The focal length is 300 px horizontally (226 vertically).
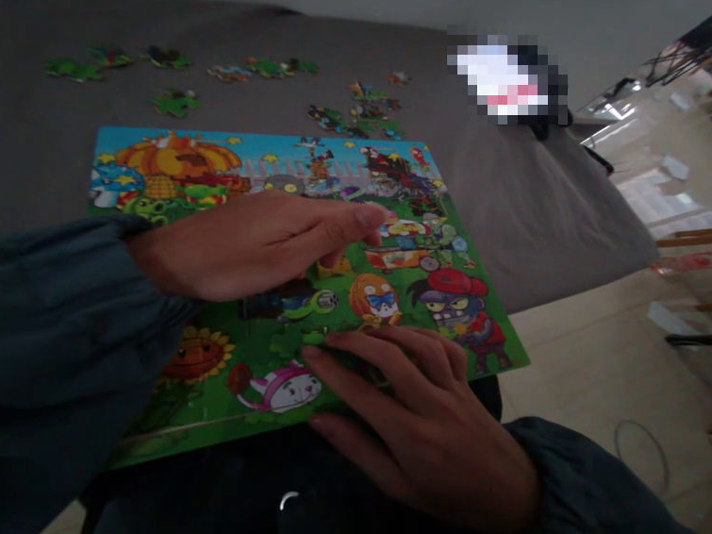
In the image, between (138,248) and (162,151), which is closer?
(138,248)

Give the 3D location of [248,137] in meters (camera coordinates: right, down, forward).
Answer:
(-0.098, -0.157, 0.260)

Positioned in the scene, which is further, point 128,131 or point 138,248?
point 128,131

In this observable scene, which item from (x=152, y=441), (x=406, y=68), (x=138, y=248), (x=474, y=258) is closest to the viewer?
(x=138, y=248)

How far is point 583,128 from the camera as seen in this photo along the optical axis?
48.68 inches

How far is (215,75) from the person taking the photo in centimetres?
26.7

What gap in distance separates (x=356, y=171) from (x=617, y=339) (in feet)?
5.019

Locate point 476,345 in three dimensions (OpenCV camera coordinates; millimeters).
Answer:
(92, 78, 242)

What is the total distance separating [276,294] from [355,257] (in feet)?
0.235

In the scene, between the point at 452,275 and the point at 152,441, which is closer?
the point at 152,441

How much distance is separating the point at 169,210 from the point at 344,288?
150 mm

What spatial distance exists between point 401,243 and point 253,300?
5.29 inches

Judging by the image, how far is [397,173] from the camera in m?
0.293

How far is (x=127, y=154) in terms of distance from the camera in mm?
223

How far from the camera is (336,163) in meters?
0.276

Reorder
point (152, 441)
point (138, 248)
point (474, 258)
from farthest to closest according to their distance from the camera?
point (474, 258) → point (152, 441) → point (138, 248)

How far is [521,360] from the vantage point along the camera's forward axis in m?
0.247

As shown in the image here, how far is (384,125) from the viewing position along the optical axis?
317mm

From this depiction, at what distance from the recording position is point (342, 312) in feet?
0.736

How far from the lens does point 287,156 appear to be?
0.863 ft

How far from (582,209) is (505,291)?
0.193 meters

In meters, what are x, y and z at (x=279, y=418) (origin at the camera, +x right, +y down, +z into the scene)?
(-0.045, 0.118, 0.190)

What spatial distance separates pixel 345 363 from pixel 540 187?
1.111ft
